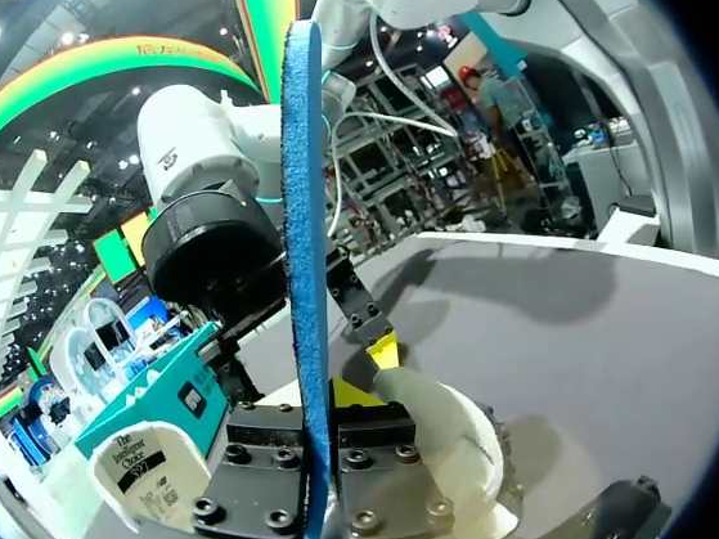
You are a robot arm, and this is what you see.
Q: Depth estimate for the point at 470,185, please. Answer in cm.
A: 255.5 centimetres
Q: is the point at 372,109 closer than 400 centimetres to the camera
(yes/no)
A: Yes
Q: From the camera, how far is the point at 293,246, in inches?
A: 2.6 inches
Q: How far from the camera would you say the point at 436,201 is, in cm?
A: 252.6 centimetres
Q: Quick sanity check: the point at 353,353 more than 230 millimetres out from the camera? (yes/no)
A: Yes
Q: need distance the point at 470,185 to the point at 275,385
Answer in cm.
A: 270.4 centimetres
